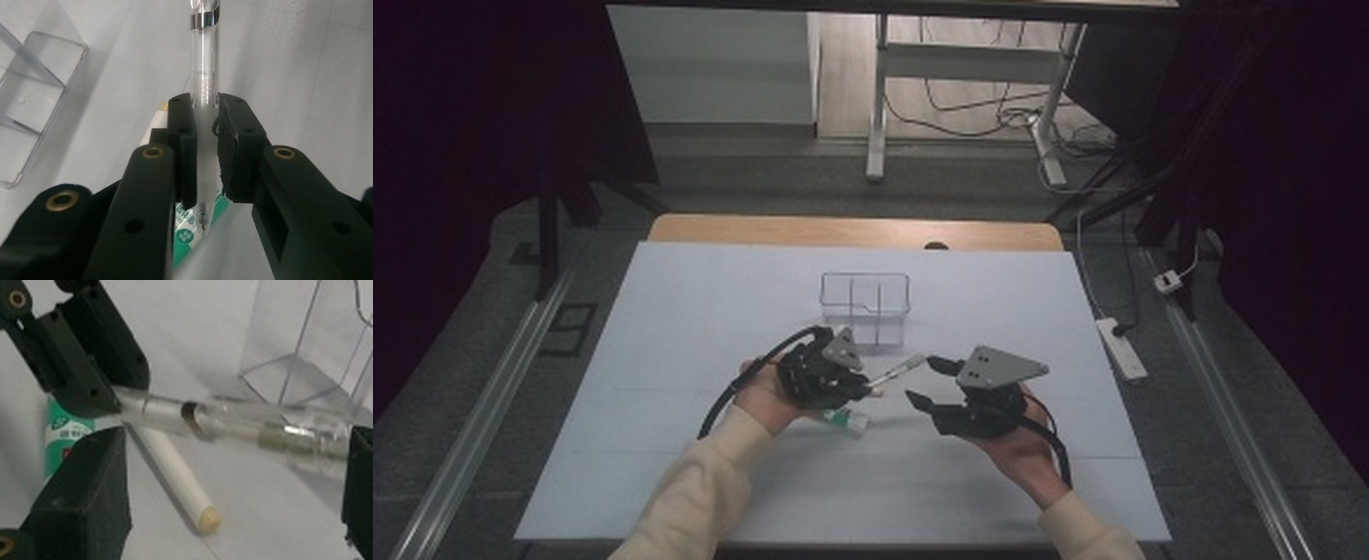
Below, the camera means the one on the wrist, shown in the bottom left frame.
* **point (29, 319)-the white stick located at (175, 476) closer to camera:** Point (29, 319).
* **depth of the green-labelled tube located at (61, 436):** 224 mm.
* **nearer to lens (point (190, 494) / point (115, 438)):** Point (115, 438).
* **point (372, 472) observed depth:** 87 mm.
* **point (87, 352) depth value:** 172 mm.
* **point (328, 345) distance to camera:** 232 mm.
